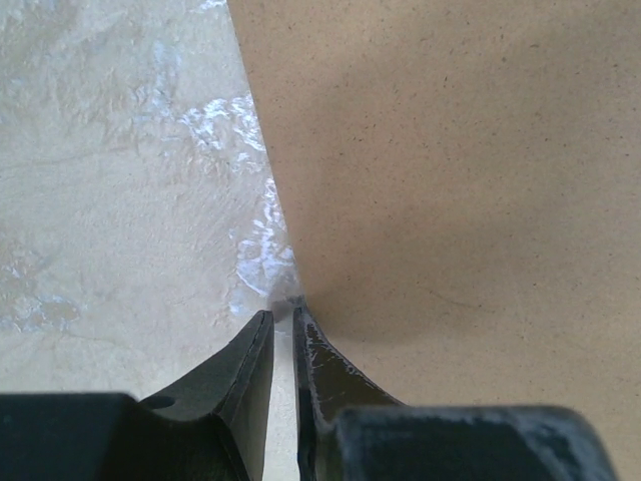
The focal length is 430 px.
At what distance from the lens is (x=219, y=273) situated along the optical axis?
0.491 feet

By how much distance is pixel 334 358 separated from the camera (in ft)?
0.318

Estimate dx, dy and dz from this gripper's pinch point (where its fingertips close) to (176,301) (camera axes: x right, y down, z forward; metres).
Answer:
(-0.041, -0.004, 0.010)

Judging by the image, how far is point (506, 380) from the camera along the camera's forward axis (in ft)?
0.468

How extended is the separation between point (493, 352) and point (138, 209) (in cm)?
12.7

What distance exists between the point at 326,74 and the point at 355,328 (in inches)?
3.19

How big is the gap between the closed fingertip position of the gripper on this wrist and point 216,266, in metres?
0.030

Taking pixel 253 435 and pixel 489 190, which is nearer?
pixel 253 435

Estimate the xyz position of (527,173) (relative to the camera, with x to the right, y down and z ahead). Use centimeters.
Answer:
(5.5, -1.8, 11.6)

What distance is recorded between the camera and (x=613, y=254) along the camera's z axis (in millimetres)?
120

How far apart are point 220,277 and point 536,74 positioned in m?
0.112

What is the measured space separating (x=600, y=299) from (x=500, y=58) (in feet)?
0.244

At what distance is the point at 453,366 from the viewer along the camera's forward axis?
0.145m

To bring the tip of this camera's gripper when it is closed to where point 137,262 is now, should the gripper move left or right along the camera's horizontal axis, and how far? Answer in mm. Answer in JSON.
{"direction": "left", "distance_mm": 54}

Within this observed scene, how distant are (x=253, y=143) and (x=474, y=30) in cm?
6.6

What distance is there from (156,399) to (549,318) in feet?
0.372

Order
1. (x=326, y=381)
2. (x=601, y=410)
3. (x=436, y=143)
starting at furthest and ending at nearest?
(x=601, y=410)
(x=436, y=143)
(x=326, y=381)

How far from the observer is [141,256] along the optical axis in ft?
0.500

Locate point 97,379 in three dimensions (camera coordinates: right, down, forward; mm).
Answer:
(-97, 60, 182)

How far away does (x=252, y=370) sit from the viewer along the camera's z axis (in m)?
0.089

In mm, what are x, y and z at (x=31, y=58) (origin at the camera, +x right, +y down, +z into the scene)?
(-89, -56, 129)

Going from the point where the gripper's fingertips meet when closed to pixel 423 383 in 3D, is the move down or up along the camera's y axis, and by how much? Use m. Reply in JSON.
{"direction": "down", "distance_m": 0.023}

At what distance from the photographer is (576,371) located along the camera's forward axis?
0.447ft

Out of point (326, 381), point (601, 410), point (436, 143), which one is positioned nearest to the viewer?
point (326, 381)

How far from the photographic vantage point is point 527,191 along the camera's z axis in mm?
118

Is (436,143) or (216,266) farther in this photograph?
(216,266)
